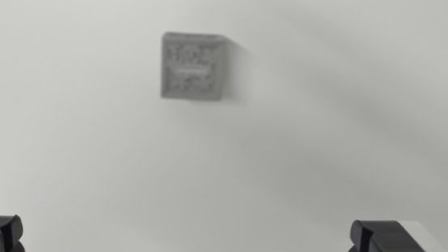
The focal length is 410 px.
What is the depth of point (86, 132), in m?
0.422
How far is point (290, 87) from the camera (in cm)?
41.0
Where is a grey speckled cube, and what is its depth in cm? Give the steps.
Position in the image: (193, 58)
Edges: (191, 98), (194, 34)
Apparent size = √((194 − 191)² + (98 − 34)²) = 64 px
Real size ≈ 5.6 cm
Depth = focal length × real size / apparent size = 410 × 5.6 / 64 = 35.9 cm
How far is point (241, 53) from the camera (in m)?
0.401
